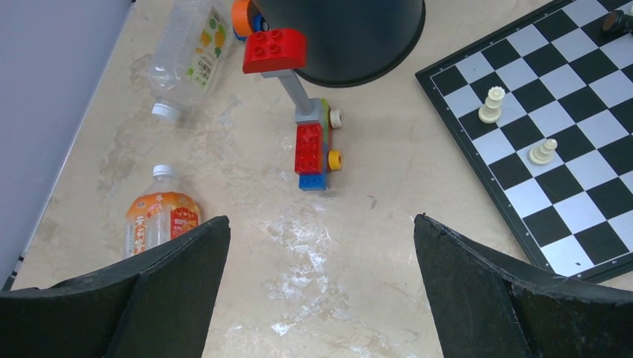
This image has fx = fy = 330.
- Distance from camera to pixel x=122, y=186: does it exceed 240 mm?
[A] No
[B] Yes
- B
- Quick one: depth of pixel x=605, y=48?
[A] 213 mm
[B] 380 mm
[C] 679 mm
[D] 1211 mm
- B
- Please tell me the depth of pixel x=181, y=106 as seen from the camera.
[A] 315 mm
[B] 549 mm
- B
